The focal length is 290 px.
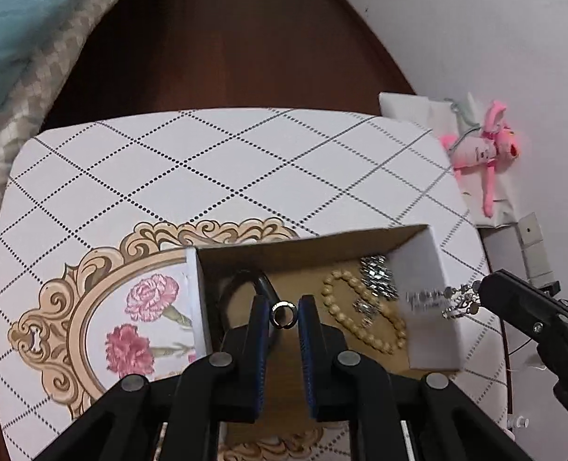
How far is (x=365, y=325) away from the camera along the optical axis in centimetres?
23.2

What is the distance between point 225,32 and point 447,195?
1.187 m

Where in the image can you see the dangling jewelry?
[452,301]

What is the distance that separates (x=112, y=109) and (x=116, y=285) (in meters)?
0.854

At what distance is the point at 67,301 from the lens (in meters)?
0.190

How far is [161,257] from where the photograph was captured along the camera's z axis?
223 millimetres

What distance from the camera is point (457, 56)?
0.709 meters

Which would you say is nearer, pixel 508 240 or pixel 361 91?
pixel 508 240

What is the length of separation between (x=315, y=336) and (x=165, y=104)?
95.3cm

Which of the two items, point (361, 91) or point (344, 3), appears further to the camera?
point (344, 3)

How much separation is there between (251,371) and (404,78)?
4.180ft

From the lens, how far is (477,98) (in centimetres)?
68.2

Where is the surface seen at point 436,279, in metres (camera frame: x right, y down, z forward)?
(0.117, 0.038, 0.197)

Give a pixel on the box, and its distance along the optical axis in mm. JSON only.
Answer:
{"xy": [428, 280], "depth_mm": 205}

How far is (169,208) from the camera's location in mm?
240

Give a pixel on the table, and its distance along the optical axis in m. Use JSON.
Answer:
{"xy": [232, 163], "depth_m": 0.269}

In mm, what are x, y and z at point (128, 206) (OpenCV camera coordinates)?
(-141, -22, 233)

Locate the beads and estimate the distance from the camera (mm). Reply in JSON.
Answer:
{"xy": [365, 315], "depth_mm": 234}

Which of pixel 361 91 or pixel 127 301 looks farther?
pixel 361 91

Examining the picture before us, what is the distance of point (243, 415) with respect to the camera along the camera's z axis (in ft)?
0.219

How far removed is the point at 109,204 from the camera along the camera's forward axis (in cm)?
22.9
